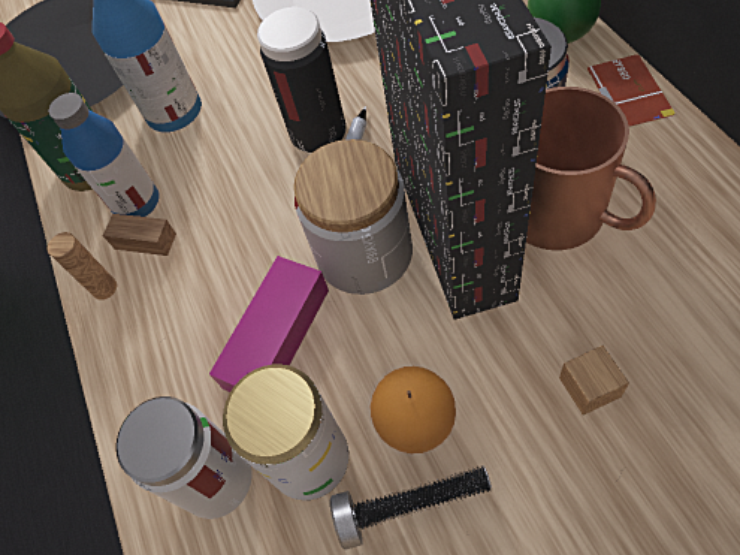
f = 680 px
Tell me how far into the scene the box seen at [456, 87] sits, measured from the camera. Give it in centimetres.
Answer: 34.2 centimetres
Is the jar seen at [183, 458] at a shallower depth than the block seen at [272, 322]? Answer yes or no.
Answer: Yes
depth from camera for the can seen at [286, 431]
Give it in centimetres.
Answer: 42.9 centimetres
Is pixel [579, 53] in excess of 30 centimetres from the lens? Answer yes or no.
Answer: Yes
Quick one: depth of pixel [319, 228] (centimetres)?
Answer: 52.5 centimetres
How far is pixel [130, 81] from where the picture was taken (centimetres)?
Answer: 66.6 centimetres
